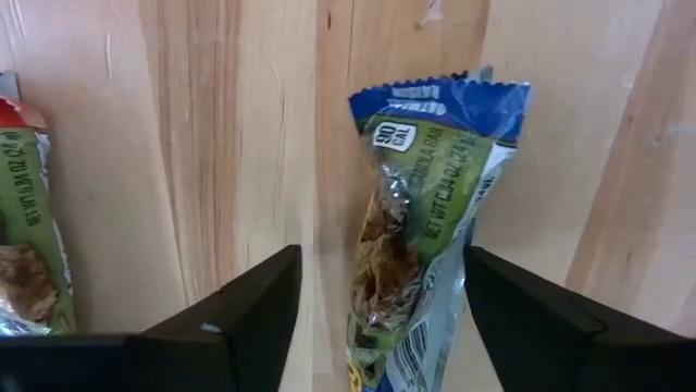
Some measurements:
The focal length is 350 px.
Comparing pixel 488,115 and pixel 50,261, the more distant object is pixel 50,261.
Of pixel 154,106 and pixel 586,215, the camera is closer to pixel 154,106.
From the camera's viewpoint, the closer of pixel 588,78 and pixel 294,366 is pixel 588,78.
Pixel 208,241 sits 0.122m from the camera.
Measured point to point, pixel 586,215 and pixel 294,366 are 0.127m apart.
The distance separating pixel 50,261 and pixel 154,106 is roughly 0.058m.
